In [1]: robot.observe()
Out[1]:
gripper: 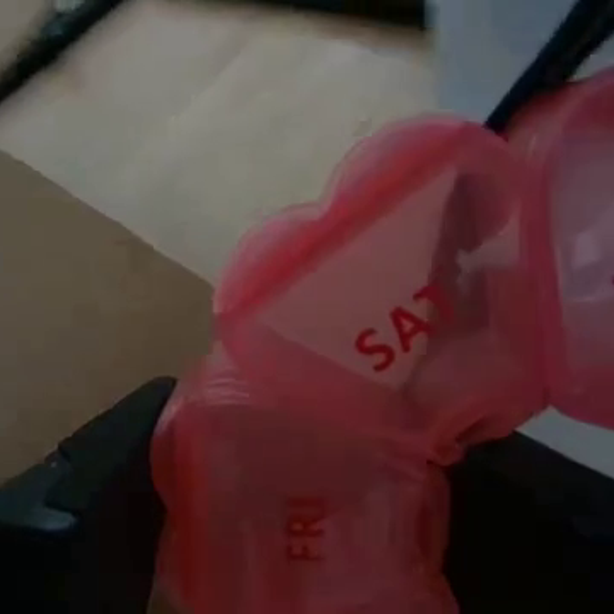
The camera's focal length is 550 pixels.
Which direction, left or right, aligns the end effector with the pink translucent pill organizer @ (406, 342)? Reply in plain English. Right, no doubt.
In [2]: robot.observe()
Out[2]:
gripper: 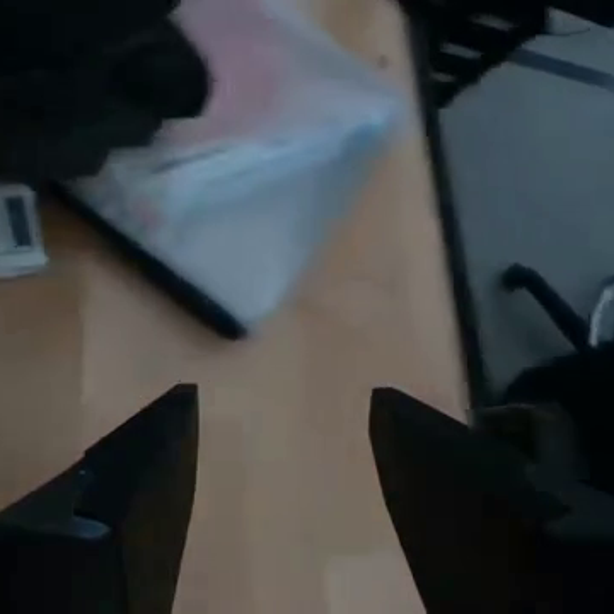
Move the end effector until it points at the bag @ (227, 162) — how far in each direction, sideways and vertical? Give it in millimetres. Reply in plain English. Roughly 19 millimeters to the left and 25 millimeters up.
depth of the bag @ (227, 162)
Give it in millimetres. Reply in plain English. It's roughly 345 millimeters from the lens.
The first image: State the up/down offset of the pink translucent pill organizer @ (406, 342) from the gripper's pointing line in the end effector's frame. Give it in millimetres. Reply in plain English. Estimate: 25 millimeters up.
